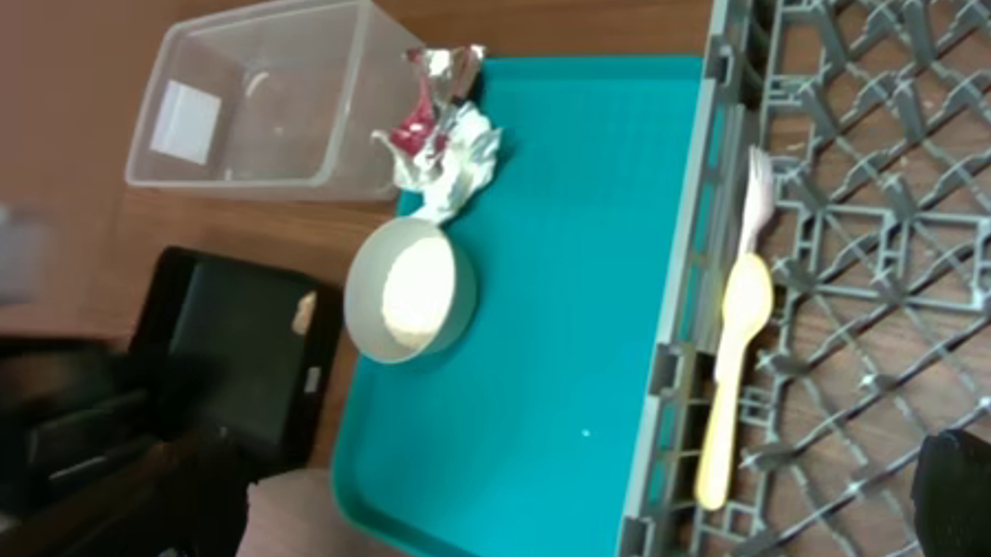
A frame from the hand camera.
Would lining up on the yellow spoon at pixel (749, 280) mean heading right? Yes
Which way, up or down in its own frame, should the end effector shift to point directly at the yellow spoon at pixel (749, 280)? down
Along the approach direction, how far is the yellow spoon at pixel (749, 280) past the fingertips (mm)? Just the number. 305
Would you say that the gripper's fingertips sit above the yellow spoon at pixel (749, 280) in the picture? No
